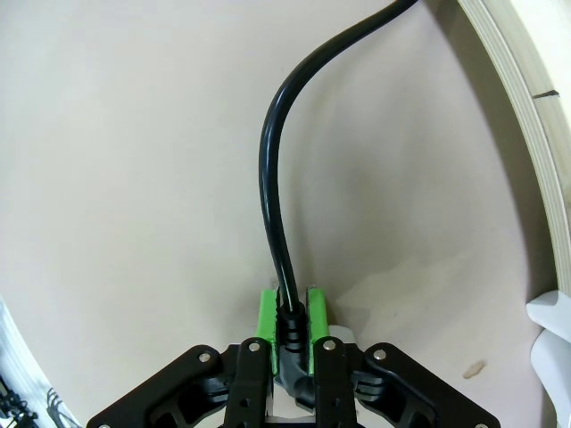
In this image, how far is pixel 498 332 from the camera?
0.154 metres

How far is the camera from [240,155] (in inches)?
6.21

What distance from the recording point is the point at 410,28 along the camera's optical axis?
0.131 meters

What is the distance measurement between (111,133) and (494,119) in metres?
0.211

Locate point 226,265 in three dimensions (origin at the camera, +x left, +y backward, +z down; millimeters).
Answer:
(32, -171, 23)

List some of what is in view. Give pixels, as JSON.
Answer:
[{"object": "cable", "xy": [271, 178]}]

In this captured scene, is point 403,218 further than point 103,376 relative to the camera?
No

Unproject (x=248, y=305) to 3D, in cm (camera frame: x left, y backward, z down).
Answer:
(2.1, -17.3, 4.6)

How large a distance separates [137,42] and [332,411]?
19.9cm

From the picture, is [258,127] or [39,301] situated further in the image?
[39,301]

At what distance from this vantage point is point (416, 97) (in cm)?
13.8

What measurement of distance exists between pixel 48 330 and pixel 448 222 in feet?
1.001

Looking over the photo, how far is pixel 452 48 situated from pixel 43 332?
1.173ft

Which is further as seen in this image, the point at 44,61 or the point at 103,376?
the point at 103,376

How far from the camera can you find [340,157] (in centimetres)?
15.0

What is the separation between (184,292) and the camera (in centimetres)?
17.9

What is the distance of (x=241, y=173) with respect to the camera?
16.0cm

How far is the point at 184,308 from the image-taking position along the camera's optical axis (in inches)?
7.13
